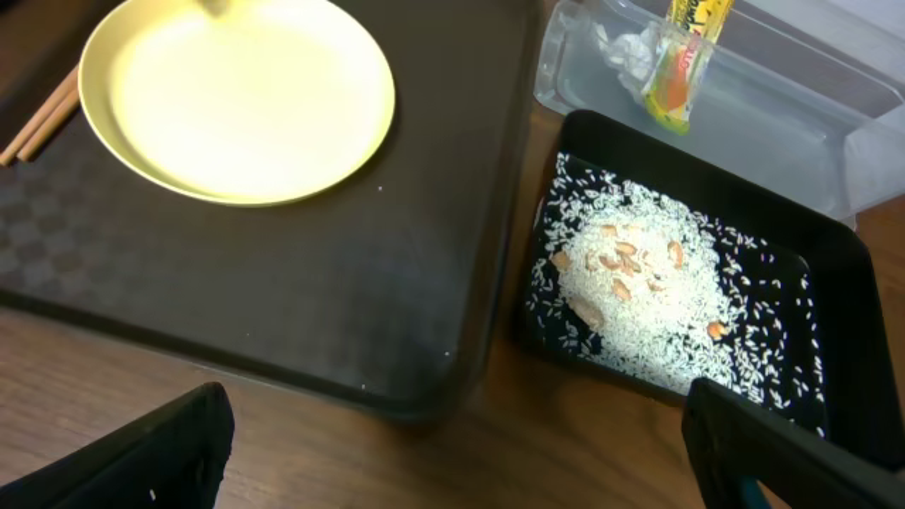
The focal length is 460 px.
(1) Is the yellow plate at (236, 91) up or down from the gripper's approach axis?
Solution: up
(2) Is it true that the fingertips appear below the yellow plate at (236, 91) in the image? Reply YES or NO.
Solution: YES
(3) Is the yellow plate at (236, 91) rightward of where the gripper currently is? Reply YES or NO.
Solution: NO
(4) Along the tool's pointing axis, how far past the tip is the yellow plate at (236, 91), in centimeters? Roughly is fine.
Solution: 25 centimeters
